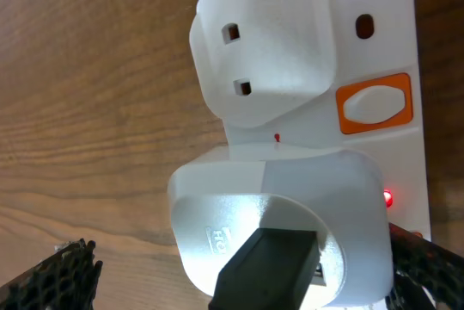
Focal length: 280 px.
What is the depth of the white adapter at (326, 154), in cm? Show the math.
Real size ≈ 7.1 cm
Edges: (205, 154), (424, 154)
Size in the image = 424 - 205 = 219 px
Distance = focal length · real size / size in the image = 280 · 7.1 / 219 = 9.1 cm
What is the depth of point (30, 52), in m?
0.190
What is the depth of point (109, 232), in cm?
21.5
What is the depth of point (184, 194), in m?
0.086
